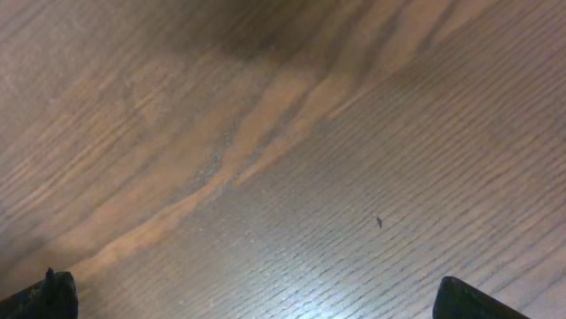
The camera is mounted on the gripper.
Operator: What's the depth of the spot at (129, 278) in this frame?
Robot: 25.6cm
Operator: How far from the spot at (553, 308) is the spot at (364, 93)?
Robot: 17.1cm
Operator: What's the distance to the spot at (501, 118) from the camera position?
Robot: 22.5cm
Operator: Using depth, how far is the spot at (168, 128) from the spot at (129, 278)?
Robot: 11.4cm
Operator: In this picture, how far from the camera is the spot at (23, 10)?
Robot: 26.0cm
Operator: Which is nearer in depth, the spot at (553, 308) or the spot at (5, 95)?
Robot: The spot at (553, 308)
Operator: distance from camera to the spot at (168, 128)?
Robot: 25.0cm
Operator: Tell me how far into the scene the spot at (364, 93) sits, measured from the camera.
Robot: 23.4cm
